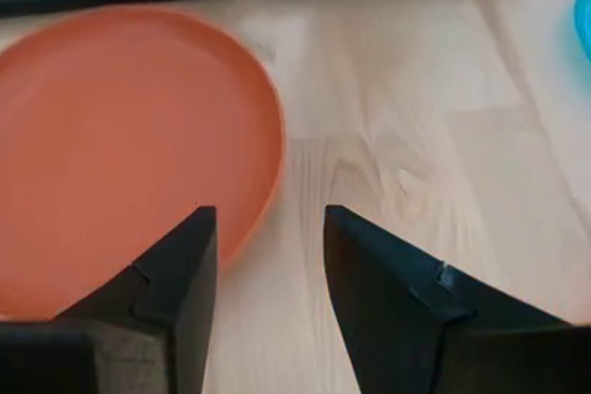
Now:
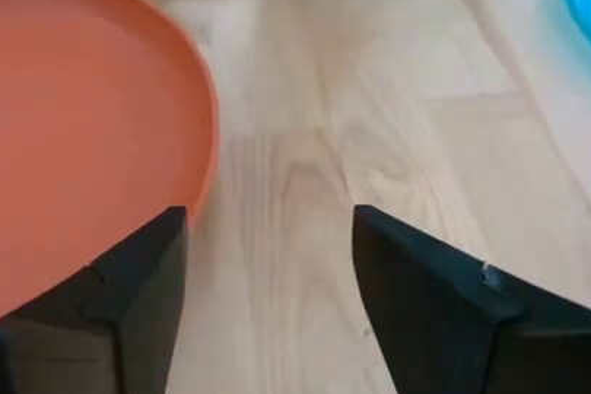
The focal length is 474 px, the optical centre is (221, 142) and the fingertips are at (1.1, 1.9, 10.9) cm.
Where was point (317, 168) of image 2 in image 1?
[357, 166]
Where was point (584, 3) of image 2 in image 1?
out of view
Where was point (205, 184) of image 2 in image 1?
[275, 180]
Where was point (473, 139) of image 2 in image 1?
[484, 146]
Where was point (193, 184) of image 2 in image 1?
[266, 184]
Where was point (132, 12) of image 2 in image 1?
[214, 39]
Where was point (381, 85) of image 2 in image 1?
[412, 98]
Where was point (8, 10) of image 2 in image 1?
[116, 36]
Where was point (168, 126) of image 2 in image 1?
[244, 131]
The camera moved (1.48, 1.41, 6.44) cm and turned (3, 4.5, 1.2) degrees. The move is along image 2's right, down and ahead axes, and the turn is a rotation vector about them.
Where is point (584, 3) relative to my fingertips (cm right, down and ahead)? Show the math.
Match in image 1: out of view, so can't triangulate
Depth ≈ 23.9 cm
Right of the camera ≈ 18.6 cm
Down from the camera ≈ -7.1 cm
From the fingertips = (right, down, depth) - fingertips = (18.6, -7.1, 23.9) - (1.1, 1.9, 10.9) = (17.5, -9.0, 13.0) cm
If I closed now, would that point be between the fingertips? no
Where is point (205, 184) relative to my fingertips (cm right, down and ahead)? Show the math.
Match in image 1: (275, 180)
Lens distortion: small
With the camera's turn undone = (275, 180) rotated by (-3, -4.5, -1.2) degrees = (239, 204)
Disparity in x = 239 - 205 = 34 px
Pixels from centre = 239 - 221 = 18 px
Depth = (focal length · move right - pixels from centre · move ahead) / disparity = (474 · 1.48 - 18 · 6.44) / 34 = (701.52 - 115.92) / 34 = 585.6 / 34 = 17.2 cm
Right of the camera = (x - centre x) · depth / focal length = (205 - 221) · 17.2 / 474 = -0.6 cm
Down from the camera = (y - centre y) · depth / focal length = (184 - 142) · 17.2 / 474 = 1.5 cm
From the fingertips = (right, down, depth) - fingertips = (-0.6, 1.5, 17.2) - (1.1, 1.9, 10.9) = (-1.7, -0.4, 6.3) cm
If I closed now, would that point be between the fingertips? no
